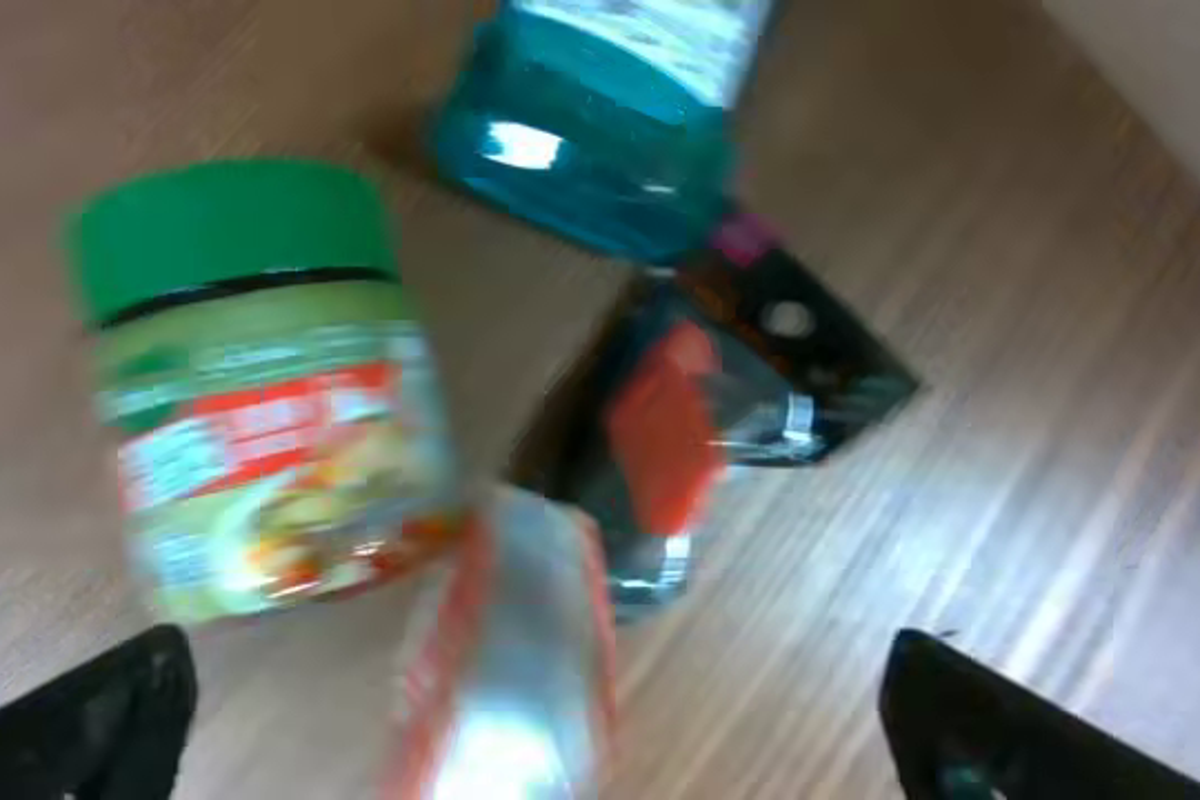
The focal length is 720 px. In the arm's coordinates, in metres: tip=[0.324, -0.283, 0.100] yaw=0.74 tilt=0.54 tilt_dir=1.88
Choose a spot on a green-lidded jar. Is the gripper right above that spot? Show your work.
Green-lidded jar: pixel (270, 398)
Spot straight below the gripper: (445, 548)
Error right in the image ≈ -0.039 m
Error up in the image ≈ 0.036 m
Image right, in the arm's axes = (cos(yaw), sin(yaw)) = (cos(0.74), sin(0.74)) = (0.738, 0.674)
Image up, in the arm's axes = (-sin(yaw), cos(yaw)) = (-0.674, 0.738)
Move = error right × image right + error up × image up = -0.039 × (0.738, 0.674) + 0.036 × (-0.674, 0.738) = (-0.053, 0.000) m
New position = tip + move = (0.324, -0.283) + (-0.053, 0.000) = (0.271, -0.283) m
Length of the move = √((-0.053)² + 0.000²) = 0.053 m
Lined up (within 0.02 m)? 0.053 ≥ 0.02, so no
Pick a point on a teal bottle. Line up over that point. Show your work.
Teal bottle: pixel (581, 132)
Spot straight below the gripper: (445, 548)
Error right in the image ≈ 0.026 m
Error up in the image ≈ 0.101 m
Image right, in the arm's axes = (cos(yaw), sin(yaw)) = (cos(0.74), sin(0.74)) = (0.738, 0.674)
Image up, in the arm's axes = (-sin(yaw), cos(yaw)) = (-0.674, 0.738)
Move = error right × image right + error up × image up = 0.026 × (0.738, 0.674) + 0.101 × (-0.674, 0.738) = (-0.049, 0.092) m
New position = tip + move = (0.324, -0.283) + (-0.049, 0.092) = (0.275, -0.191) m
Length of the move = √((-0.049)² + 0.092²) = 0.104 m
Lined up before moving (within 0.02 m)? 0.104 ≥ 0.02, so no
